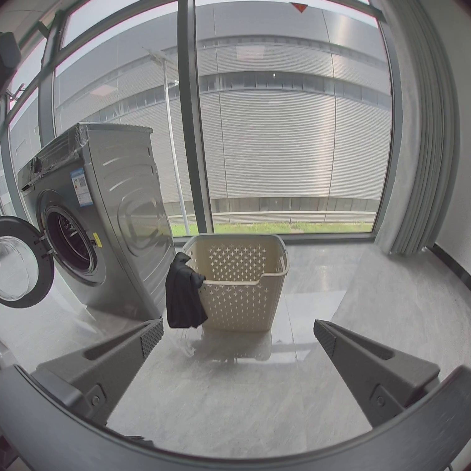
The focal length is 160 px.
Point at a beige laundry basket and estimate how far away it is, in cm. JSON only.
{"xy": [245, 269], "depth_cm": 75.6}
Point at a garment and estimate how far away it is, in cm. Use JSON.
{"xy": [182, 284], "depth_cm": 47.6}
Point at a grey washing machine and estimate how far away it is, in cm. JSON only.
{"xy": [91, 190], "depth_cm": 35.6}
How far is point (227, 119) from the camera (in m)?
0.876
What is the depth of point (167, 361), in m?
0.529
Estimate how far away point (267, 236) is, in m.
0.661
